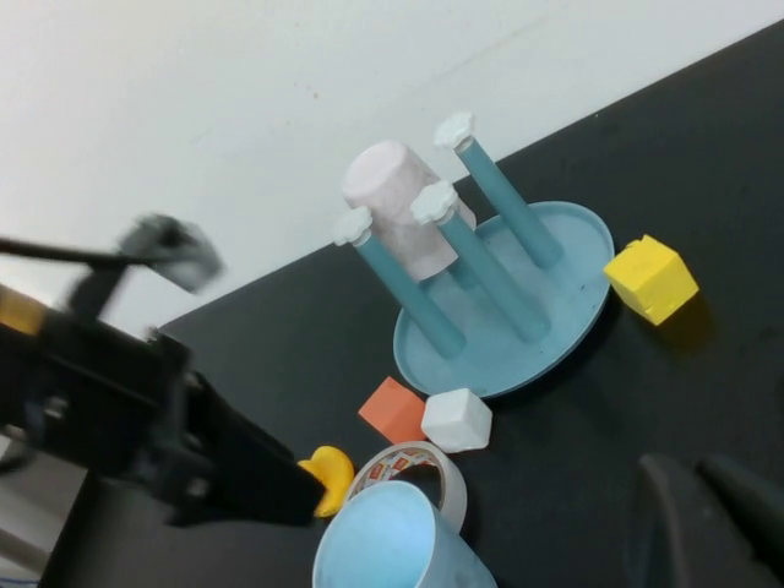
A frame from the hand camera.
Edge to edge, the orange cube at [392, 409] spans 0.041 metres.
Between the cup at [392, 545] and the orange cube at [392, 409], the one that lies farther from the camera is the orange cube.
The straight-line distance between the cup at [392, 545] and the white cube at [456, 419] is 0.079 metres.
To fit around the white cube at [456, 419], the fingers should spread 0.038 metres.
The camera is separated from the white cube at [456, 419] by 0.387 metres.
